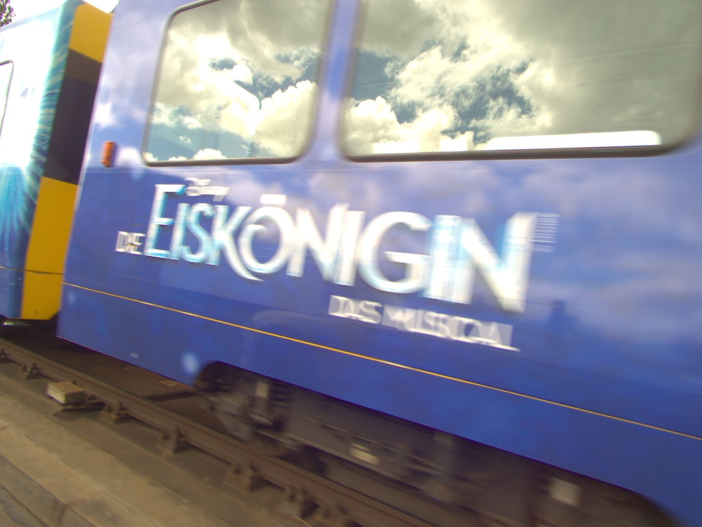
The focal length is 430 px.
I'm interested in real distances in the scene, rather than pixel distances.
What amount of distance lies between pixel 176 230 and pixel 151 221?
0.29m

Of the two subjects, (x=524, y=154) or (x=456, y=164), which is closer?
(x=524, y=154)

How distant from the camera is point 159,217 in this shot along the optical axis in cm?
290

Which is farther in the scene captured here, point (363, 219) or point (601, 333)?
point (363, 219)

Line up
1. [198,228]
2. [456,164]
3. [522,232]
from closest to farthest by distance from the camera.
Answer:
[522,232], [456,164], [198,228]

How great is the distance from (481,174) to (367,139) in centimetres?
58

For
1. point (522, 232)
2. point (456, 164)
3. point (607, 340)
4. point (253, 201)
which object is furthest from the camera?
point (253, 201)

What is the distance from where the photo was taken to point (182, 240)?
277 centimetres

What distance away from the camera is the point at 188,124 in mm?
3863

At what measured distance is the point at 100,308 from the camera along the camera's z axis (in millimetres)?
3167

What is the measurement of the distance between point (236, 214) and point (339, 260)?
0.77m

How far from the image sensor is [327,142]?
2.60 m

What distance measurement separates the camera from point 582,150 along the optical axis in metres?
1.64

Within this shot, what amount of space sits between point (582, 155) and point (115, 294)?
9.75 ft

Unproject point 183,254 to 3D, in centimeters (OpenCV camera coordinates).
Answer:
(-105, -6, 273)

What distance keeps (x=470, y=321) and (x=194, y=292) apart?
168cm

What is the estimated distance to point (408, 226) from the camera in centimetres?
202

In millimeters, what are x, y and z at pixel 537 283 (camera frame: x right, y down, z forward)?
(727, 77, 1677)

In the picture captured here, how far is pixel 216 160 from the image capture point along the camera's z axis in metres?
2.64

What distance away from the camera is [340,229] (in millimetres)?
2178

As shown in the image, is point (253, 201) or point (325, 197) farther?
point (253, 201)

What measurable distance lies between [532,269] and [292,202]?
128 centimetres

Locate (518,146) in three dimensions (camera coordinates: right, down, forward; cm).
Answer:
(67, -45, 175)
